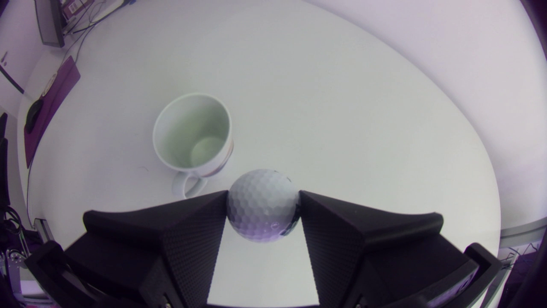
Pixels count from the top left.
Planning a pinch grasp on the white golf ball: how wide is it? Answer: 4.9 cm
Identify the one closer to the camera: the white cup or the white golf ball. Answer: the white golf ball
